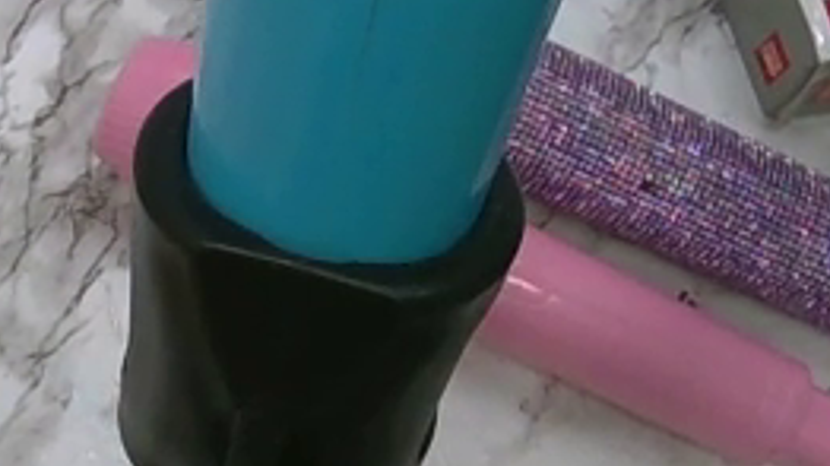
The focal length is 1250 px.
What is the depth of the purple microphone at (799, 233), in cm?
33.9
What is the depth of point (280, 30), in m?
0.107
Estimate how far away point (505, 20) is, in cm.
10.6
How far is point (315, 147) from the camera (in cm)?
11.4
